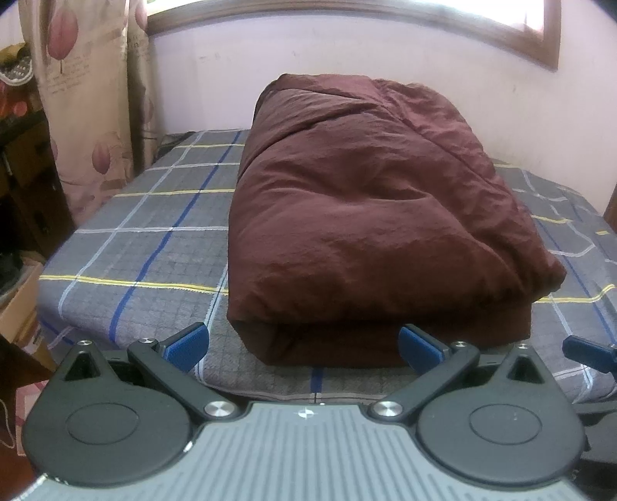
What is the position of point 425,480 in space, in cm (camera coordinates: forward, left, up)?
(3.8, -2.1, -3.9)

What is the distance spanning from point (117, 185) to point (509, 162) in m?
1.097

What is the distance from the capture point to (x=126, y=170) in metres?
0.664

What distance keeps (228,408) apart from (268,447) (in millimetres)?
18

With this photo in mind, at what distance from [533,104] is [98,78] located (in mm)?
1127

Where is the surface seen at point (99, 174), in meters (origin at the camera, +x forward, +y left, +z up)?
(0.580, 0.549, 0.230)

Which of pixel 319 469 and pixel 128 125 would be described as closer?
pixel 319 469

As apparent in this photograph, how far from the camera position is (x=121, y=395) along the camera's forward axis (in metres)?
0.056

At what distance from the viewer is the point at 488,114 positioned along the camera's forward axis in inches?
22.24

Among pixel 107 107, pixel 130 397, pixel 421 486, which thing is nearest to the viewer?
pixel 421 486

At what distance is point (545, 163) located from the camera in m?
0.595

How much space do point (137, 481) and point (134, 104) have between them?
35.65 inches

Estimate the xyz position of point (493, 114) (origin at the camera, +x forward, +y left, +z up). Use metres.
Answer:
(0.561, -0.477, 0.385)

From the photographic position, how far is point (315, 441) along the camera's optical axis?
0.166 ft

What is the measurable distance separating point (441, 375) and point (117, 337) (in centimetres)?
28.5

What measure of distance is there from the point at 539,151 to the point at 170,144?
3.563ft

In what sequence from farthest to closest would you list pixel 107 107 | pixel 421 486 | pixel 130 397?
pixel 107 107 → pixel 130 397 → pixel 421 486

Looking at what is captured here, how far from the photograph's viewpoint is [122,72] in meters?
0.512

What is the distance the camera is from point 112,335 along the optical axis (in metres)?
0.236

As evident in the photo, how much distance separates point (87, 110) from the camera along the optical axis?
476 mm

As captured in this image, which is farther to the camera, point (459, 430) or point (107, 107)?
point (107, 107)

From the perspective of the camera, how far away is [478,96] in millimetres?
545

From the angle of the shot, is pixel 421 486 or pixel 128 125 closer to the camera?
pixel 421 486
